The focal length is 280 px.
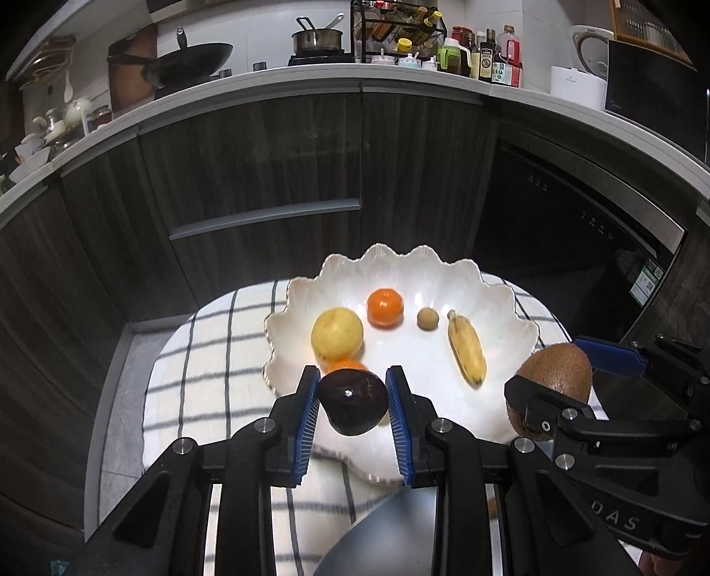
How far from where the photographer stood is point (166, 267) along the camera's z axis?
762 millimetres

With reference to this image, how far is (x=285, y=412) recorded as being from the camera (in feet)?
0.27

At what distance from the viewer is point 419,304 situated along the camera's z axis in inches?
14.25

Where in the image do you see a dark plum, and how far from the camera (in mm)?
(354, 403), 97 mm

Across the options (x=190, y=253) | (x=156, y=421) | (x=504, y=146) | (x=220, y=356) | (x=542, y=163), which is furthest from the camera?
(x=190, y=253)

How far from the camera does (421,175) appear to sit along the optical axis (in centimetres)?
75.4

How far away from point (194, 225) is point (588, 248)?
39.87 inches

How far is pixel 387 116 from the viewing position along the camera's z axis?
2.041 feet

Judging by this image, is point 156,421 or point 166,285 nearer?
point 156,421

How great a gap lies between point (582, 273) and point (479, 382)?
445 mm

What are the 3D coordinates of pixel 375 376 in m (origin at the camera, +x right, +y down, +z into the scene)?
(0.009, 0.037, 0.112)

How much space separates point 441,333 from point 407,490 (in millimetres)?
196

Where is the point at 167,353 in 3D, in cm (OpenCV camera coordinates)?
(-25.7, 8.7, 31.1)

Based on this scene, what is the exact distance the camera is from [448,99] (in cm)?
60.3

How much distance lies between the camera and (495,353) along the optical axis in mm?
287

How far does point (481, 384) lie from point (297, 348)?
0.677 ft

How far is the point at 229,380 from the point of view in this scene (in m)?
0.29

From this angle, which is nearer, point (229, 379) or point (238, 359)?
point (229, 379)
